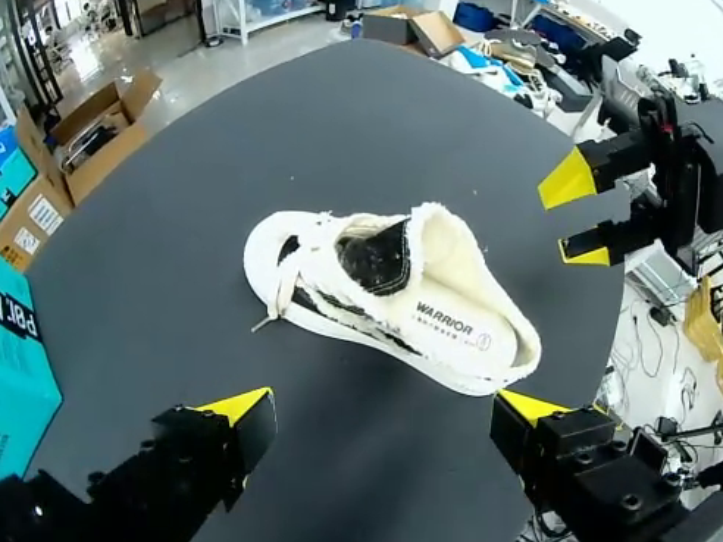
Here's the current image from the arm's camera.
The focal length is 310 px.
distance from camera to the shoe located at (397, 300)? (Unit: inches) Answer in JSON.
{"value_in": 6.8}
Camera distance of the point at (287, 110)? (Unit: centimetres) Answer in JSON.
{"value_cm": 41.0}
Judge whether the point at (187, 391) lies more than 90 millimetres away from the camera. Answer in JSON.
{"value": true}
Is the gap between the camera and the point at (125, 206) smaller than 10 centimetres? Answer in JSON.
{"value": false}
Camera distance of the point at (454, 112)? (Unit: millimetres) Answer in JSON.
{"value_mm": 440}
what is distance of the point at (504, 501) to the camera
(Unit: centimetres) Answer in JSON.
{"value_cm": 19.6}
